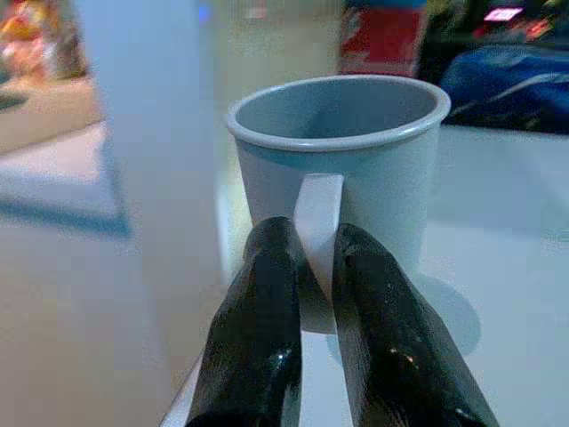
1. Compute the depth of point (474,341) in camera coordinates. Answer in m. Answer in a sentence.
The depth of point (474,341) is 0.249 m.
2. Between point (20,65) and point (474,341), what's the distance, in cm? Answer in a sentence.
The segment joining point (20,65) and point (474,341) has a length of 89.9 cm.
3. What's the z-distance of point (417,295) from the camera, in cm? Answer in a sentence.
The estimated depth of point (417,295) from the camera is 6.6 cm.
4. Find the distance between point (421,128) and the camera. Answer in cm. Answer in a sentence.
Looking through the camera, point (421,128) is about 10.9 cm away.
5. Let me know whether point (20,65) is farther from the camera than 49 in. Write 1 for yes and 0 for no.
0
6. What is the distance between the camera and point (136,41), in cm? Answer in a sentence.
From the lens, point (136,41) is about 21.2 cm away.
